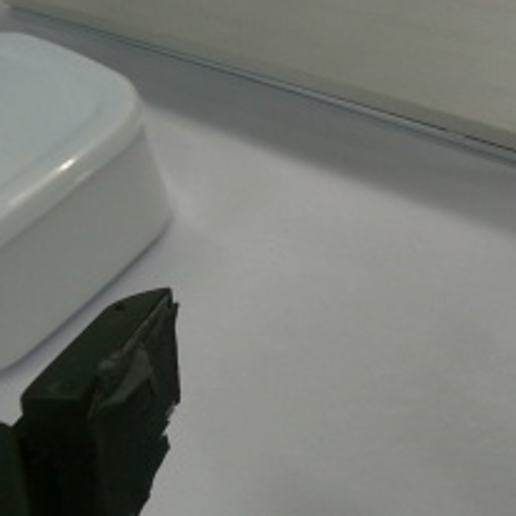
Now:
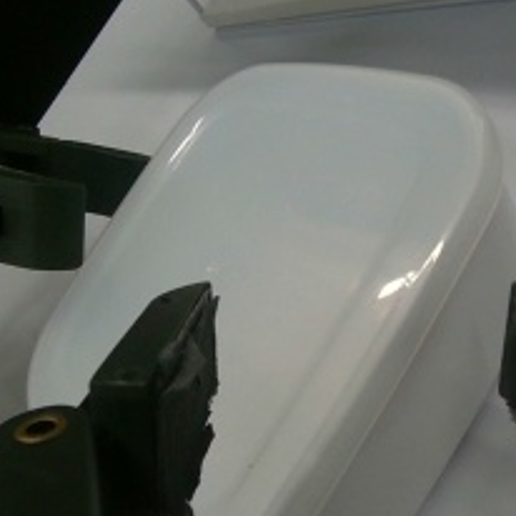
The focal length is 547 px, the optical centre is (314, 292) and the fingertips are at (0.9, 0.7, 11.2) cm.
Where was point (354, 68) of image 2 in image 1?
[79, 55]
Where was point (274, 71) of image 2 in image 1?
[30, 41]
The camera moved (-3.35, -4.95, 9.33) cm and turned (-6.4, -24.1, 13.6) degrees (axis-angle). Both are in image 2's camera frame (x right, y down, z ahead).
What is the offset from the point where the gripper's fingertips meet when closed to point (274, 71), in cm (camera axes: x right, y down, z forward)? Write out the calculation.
Same point in image 1: (30, 41)
Lens distortion: too large to triangulate
Depth ≈ 15.7 cm
Right of the camera = (x - centre x) * depth / focal length = (274 - 314) * 15.7 / 547 = -1.1 cm
Down from the camera = (y - centre y) * depth / focal length = (71 - 292) * 15.7 / 547 = -6.3 cm
From the fingertips = (right, down, depth) - fingertips = (-1.1, -6.3, 15.7) - (0.9, 0.7, 11.2) = (-2.0, -7.0, 4.5) cm
Between the fingers? no
